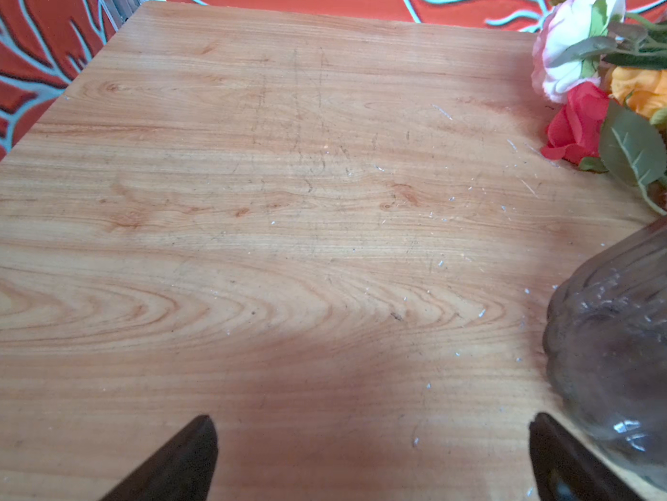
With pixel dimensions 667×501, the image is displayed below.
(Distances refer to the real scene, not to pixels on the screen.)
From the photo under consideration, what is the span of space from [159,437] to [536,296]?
209 millimetres

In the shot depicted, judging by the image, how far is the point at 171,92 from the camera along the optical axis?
11.71 inches

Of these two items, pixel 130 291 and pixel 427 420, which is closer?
pixel 427 420

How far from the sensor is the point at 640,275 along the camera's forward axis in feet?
0.347

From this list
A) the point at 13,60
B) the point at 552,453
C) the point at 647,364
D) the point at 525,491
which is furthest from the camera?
the point at 13,60

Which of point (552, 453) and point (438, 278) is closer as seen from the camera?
point (552, 453)

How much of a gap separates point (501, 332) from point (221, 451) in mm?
151

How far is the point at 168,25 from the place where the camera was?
35.9 cm

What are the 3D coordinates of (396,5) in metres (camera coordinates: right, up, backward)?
(0.076, 0.272, -0.372)

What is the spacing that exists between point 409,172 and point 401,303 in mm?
100

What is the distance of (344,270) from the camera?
19.8 cm

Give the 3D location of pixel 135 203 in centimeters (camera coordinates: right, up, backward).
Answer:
(-13.1, 3.0, -23.4)

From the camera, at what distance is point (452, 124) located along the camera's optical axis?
26.3cm

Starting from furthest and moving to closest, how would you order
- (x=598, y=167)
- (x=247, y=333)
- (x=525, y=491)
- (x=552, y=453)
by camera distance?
(x=598, y=167) → (x=247, y=333) → (x=525, y=491) → (x=552, y=453)

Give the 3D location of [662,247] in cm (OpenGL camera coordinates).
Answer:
(11.6, 0.1, -10.0)

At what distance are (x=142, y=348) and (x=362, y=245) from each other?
0.131 m

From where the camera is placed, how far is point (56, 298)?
7.88 inches

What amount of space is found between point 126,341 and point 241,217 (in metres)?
0.090

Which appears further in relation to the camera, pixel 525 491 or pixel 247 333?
pixel 247 333

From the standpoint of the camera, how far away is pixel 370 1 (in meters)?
0.374

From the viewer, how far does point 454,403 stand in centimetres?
15.5

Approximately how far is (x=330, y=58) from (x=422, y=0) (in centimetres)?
14.8

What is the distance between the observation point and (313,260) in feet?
0.667
